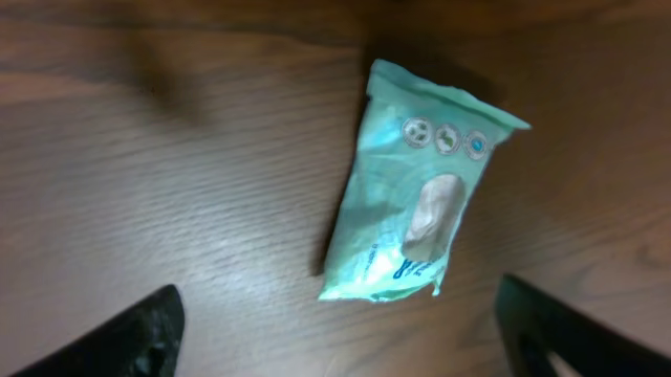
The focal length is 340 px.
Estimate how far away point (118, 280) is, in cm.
15.9
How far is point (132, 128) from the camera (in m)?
0.14
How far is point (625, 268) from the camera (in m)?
0.28
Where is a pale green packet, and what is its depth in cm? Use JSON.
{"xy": [432, 132], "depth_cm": 14.8}
